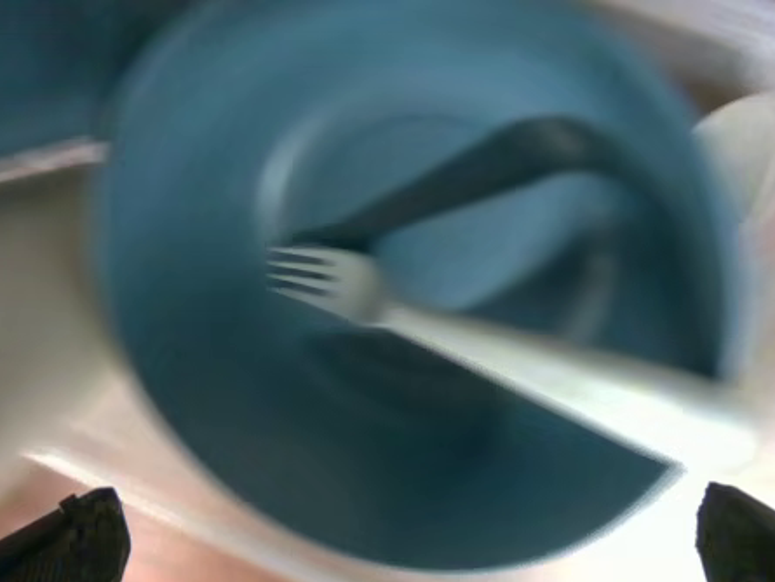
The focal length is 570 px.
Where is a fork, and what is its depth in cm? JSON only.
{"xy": [666, 412], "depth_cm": 12.9}
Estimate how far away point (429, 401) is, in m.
0.215
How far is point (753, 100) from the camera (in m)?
0.163
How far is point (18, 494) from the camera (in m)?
0.385
